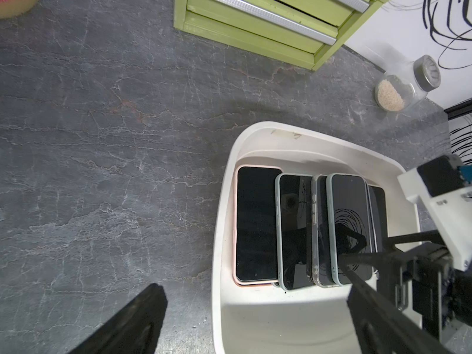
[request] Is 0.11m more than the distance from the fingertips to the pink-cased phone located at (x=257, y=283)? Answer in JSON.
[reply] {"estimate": false}
